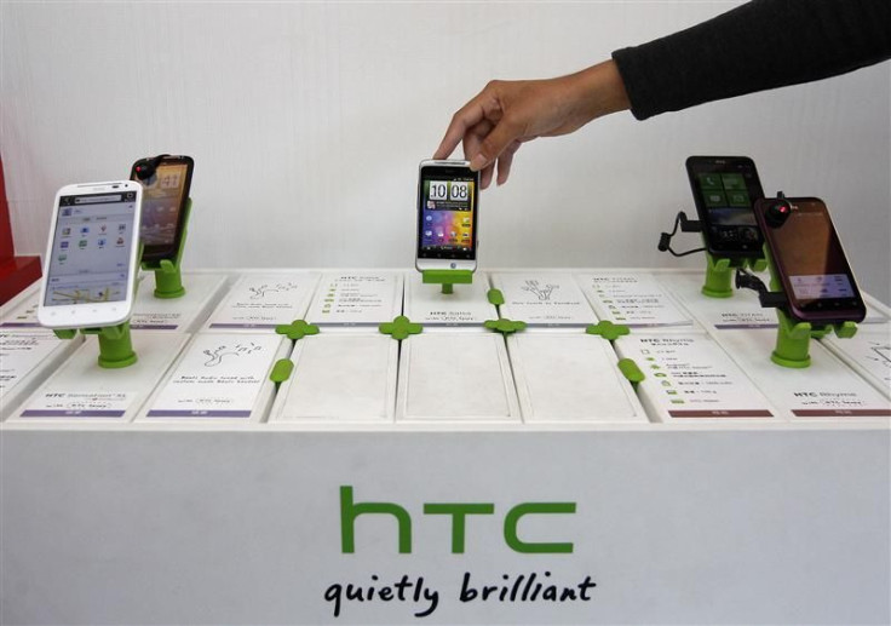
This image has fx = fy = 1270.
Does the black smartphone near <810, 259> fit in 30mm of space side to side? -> nope
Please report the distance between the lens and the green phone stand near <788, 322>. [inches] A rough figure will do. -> Depth: 43in.
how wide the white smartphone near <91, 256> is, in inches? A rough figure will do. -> Best guess: 3in.
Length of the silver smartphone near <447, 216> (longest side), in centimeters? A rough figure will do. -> Somewhere around 10cm.
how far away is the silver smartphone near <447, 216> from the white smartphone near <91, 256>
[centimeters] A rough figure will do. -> The distance is about 34cm.
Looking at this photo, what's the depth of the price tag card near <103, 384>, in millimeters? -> About 1076mm from the camera.
